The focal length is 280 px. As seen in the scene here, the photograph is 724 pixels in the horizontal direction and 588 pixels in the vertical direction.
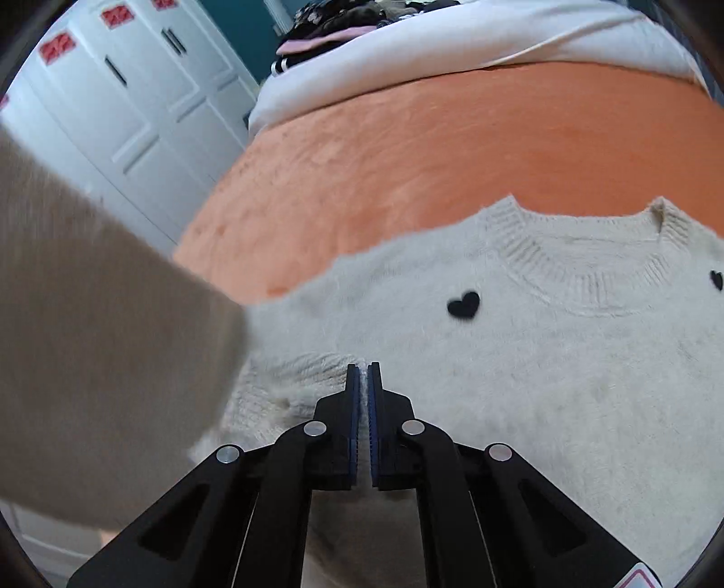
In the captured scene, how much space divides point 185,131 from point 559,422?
1512mm

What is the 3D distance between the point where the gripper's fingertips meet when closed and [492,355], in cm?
6.7

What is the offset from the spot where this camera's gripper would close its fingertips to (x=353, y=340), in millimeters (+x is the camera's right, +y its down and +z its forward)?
(-7, -15, 39)

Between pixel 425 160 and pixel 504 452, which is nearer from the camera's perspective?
pixel 504 452

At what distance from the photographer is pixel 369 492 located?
11.9 cm

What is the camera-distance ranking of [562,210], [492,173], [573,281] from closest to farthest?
[573,281], [562,210], [492,173]

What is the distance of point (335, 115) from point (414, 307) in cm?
50.1

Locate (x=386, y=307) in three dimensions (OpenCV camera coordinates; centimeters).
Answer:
(1.4, 0.2, 17.3)

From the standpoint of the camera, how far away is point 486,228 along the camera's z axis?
0.172 meters

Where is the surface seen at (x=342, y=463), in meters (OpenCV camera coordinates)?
(-0.006, 0.044, 0.069)

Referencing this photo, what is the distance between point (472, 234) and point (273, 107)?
673 mm

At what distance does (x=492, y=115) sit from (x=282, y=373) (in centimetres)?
37.8

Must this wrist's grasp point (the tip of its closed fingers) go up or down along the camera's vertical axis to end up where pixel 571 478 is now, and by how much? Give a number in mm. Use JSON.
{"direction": "down", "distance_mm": 46}

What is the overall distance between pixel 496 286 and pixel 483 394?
64 mm

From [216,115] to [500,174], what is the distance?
1.536 meters

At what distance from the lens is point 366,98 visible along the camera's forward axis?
0.481 m

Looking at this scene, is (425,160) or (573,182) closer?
(573,182)

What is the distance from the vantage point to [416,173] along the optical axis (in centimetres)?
25.5

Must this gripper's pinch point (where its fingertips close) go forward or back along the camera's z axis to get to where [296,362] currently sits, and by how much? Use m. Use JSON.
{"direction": "forward", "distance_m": 0.039}

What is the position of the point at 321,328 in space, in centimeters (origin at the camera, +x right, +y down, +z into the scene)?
(-2.7, 1.6, 18.2)

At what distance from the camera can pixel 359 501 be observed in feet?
0.387

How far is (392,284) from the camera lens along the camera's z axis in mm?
179

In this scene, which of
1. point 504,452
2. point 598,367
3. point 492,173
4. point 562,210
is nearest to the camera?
point 504,452

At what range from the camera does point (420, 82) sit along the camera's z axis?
444mm

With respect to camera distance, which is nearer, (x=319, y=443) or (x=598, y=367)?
(x=319, y=443)

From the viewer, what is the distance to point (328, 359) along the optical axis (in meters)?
0.161

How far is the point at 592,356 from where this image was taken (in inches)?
4.27
